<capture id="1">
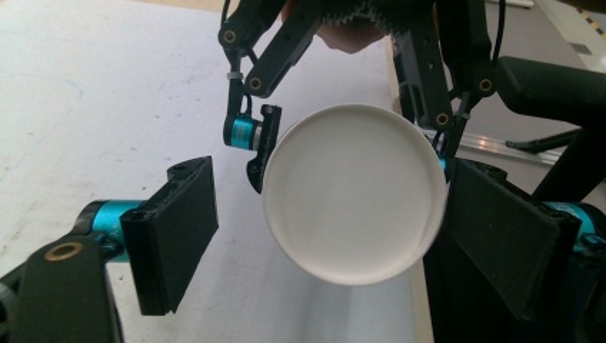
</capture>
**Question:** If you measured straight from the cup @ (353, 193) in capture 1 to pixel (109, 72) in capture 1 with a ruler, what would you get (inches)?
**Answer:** 13.1

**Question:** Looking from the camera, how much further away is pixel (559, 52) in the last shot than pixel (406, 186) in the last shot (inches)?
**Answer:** 62.1

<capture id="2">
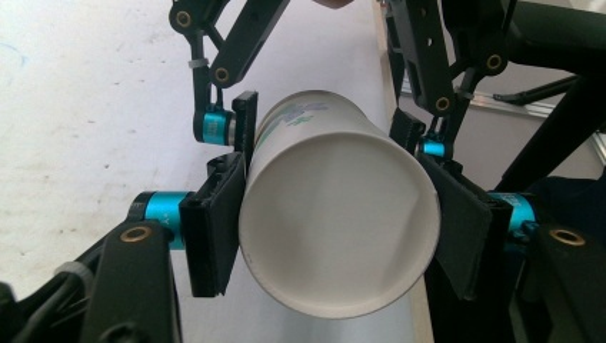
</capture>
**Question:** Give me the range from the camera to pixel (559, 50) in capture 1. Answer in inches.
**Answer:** 66.2

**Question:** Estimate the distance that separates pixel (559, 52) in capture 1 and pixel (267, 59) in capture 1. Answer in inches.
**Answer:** 85.5

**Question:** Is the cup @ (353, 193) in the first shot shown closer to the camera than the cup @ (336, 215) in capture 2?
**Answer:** No.

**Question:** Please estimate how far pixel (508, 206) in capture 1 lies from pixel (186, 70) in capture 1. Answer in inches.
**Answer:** 13.2

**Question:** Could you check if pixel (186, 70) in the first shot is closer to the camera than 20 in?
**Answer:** Yes.

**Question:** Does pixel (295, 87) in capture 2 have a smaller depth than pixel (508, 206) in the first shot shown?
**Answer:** No.

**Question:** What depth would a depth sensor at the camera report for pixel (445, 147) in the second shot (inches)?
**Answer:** 5.1

